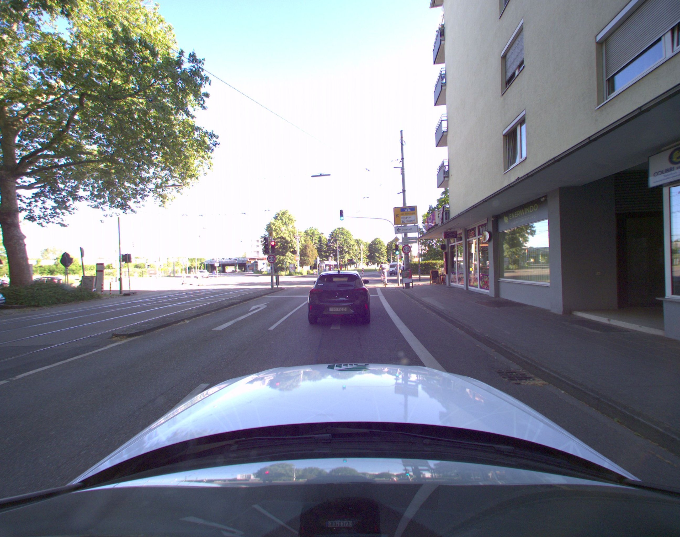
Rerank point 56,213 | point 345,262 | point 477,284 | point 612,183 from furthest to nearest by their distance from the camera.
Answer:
1. point 345,262
2. point 56,213
3. point 477,284
4. point 612,183

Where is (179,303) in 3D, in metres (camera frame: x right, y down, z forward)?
(-7.70, 1.66, 11.86)

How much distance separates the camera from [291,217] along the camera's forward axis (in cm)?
5944

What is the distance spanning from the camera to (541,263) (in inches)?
323

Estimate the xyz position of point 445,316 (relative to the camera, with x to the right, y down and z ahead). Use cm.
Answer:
(287, 141, 729)

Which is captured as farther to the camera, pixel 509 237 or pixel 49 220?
pixel 49 220

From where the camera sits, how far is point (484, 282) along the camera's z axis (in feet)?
36.4

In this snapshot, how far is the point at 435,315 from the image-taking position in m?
7.90

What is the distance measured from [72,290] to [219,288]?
28.1 feet

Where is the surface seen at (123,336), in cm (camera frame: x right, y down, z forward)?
(-489, 151, 563)

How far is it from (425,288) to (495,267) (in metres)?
5.14

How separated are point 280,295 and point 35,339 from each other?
348 inches

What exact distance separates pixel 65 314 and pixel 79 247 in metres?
8.53

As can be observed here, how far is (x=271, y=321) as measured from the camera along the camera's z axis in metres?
7.35

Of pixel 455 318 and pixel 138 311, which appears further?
pixel 138 311

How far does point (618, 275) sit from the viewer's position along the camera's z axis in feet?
21.4

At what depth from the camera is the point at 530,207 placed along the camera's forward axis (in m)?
7.74

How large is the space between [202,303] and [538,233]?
1341 cm

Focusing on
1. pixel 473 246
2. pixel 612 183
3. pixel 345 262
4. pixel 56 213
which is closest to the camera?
pixel 612 183

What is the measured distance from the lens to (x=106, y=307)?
1086 centimetres

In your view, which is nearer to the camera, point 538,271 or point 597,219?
point 597,219

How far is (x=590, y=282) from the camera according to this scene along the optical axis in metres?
6.34

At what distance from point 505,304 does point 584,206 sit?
3.32 metres
